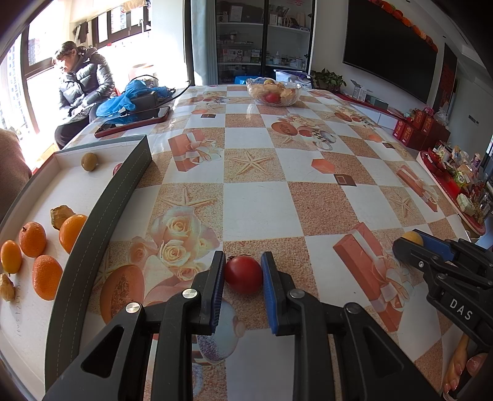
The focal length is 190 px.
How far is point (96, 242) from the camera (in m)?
0.116
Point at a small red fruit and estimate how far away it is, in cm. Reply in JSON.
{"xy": [243, 274], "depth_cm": 10.3}
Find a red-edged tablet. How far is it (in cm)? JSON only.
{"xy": [132, 122], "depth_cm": 29.1}
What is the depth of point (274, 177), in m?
0.190
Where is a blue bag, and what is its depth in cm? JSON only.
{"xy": [135, 93], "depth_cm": 32.0}
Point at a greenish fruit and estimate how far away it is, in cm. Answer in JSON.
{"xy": [89, 161], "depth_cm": 18.7}
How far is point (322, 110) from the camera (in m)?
0.369
